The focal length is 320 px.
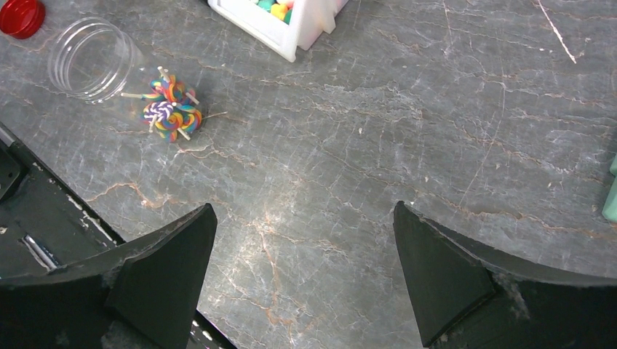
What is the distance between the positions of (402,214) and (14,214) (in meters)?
0.445

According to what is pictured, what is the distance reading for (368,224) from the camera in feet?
0.899

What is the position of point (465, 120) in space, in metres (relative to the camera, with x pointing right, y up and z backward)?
(0.138, 0.048, -0.274)

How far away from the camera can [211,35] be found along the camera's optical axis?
35.5cm

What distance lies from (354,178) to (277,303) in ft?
0.429

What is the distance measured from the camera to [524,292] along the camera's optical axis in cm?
6.0

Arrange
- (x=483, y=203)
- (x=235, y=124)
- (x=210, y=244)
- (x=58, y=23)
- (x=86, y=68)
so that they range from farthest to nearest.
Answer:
(x=58, y=23), (x=235, y=124), (x=483, y=203), (x=86, y=68), (x=210, y=244)

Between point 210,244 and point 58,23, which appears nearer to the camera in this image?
point 210,244

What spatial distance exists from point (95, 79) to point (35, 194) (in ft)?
0.785

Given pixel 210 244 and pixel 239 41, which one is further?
pixel 239 41

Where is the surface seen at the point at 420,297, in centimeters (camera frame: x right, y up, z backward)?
(4.1, -4.5, -11.5)

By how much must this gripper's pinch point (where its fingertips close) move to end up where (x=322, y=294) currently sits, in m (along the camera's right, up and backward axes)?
(0.015, -0.086, -0.121)

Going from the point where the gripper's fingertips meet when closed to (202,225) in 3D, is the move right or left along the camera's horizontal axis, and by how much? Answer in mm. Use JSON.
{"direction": "left", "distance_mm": 42}

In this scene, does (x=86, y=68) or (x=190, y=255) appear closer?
(x=190, y=255)

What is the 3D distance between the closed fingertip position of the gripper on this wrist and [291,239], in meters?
0.144

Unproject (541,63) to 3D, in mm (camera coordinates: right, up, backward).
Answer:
(203, 97, -269)

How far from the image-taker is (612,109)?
25.0 centimetres

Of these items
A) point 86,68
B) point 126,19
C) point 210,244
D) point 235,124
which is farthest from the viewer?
point 126,19

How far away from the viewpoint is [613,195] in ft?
0.735

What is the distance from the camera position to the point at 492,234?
0.251 m

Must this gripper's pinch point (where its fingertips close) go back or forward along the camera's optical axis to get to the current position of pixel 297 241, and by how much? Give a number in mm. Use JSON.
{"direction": "forward", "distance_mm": 136}

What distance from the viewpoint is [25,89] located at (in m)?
0.406

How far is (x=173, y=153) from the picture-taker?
0.334 meters

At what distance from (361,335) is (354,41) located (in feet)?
0.889

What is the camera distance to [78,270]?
0.074 metres

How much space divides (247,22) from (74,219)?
28.3cm

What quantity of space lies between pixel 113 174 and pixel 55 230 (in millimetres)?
90
